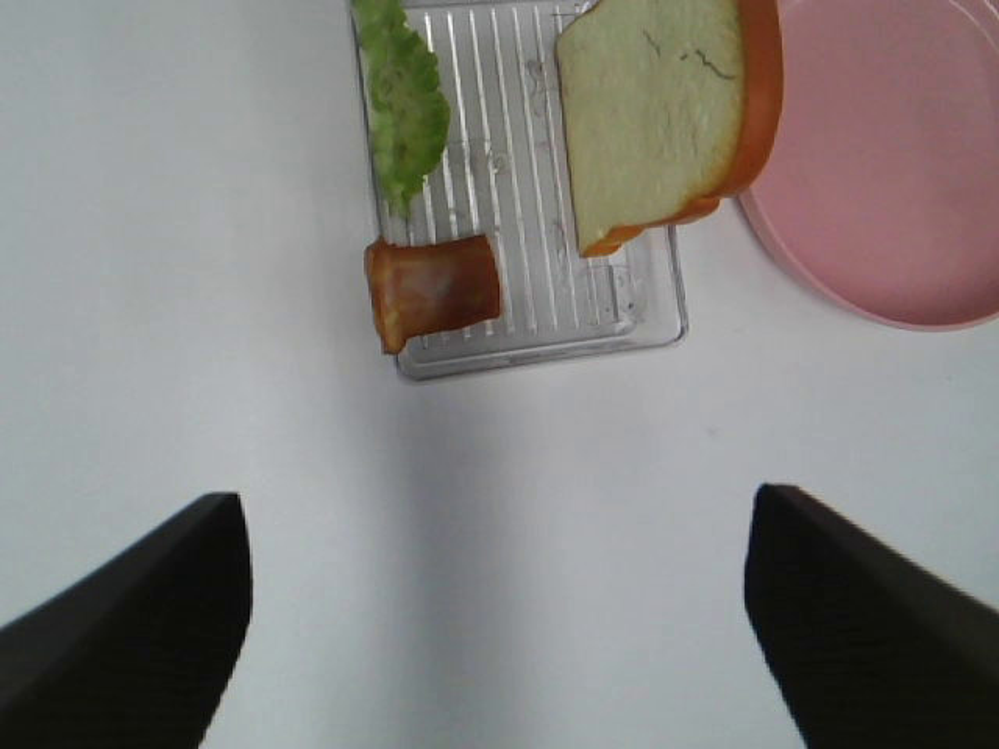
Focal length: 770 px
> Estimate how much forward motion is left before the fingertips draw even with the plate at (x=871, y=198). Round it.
The plate at (x=871, y=198): 12 inches.
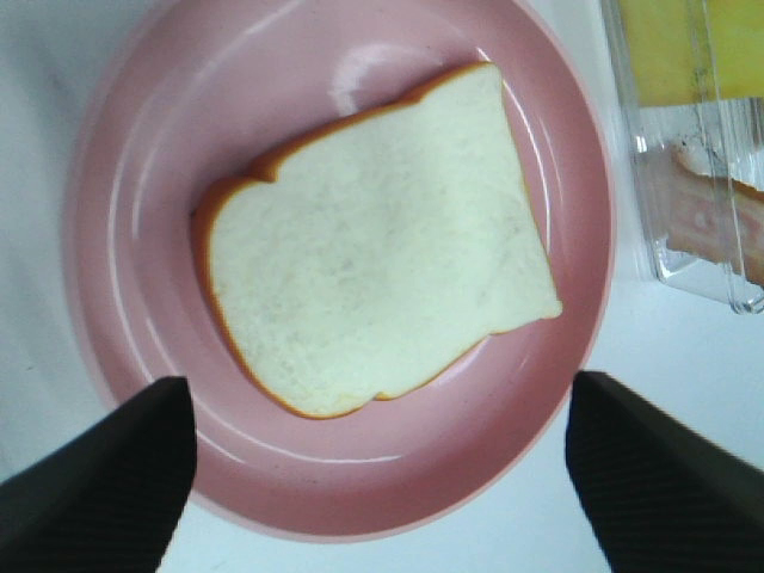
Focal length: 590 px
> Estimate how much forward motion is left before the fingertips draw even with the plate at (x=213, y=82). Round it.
The plate at (x=213, y=82): 4 inches.
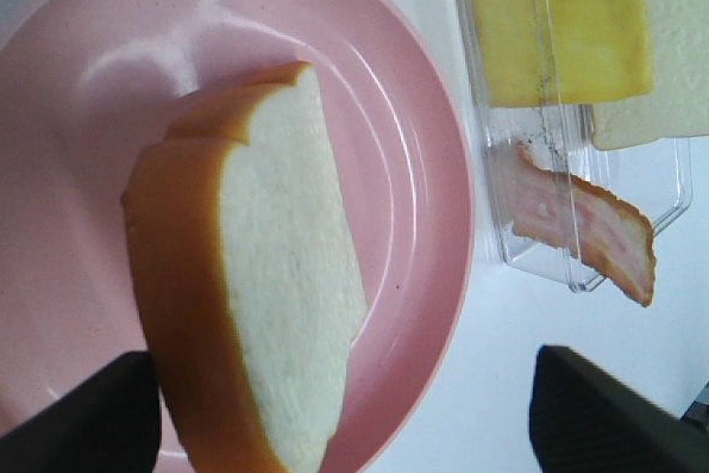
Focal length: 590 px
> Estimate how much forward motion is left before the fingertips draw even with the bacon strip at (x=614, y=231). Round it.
The bacon strip at (x=614, y=231): 6 inches.
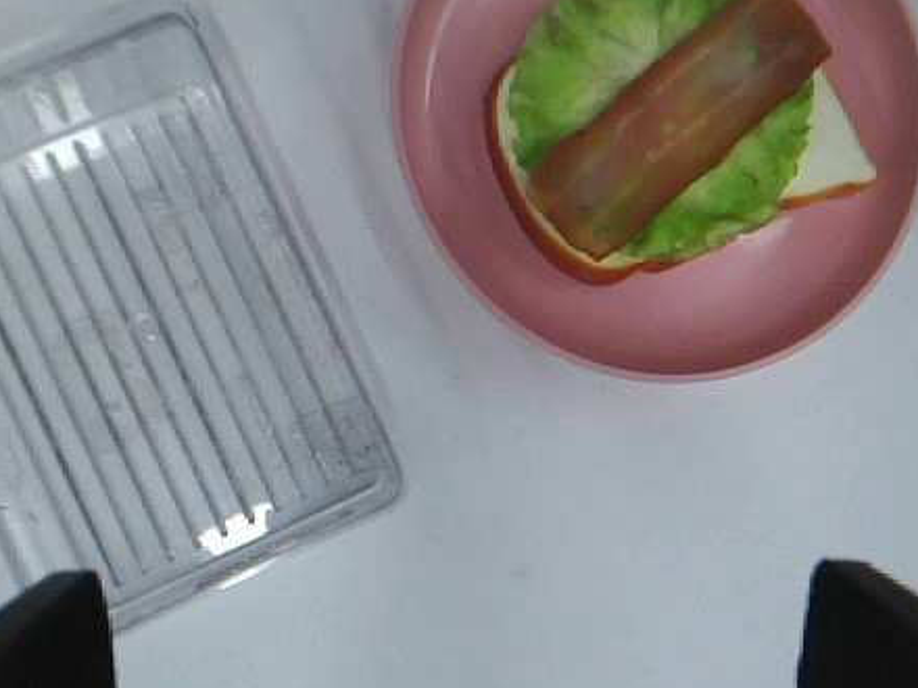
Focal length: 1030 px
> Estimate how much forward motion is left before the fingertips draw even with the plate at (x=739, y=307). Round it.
The plate at (x=739, y=307): 12 inches.
